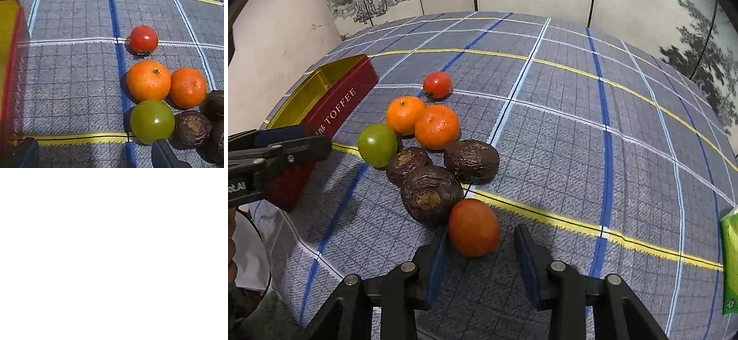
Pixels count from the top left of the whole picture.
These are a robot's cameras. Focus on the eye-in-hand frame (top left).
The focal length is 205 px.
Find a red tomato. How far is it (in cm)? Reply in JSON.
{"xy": [144, 38], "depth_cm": 19.7}
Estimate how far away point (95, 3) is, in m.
0.26
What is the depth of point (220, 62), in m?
0.22
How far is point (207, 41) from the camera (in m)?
0.24
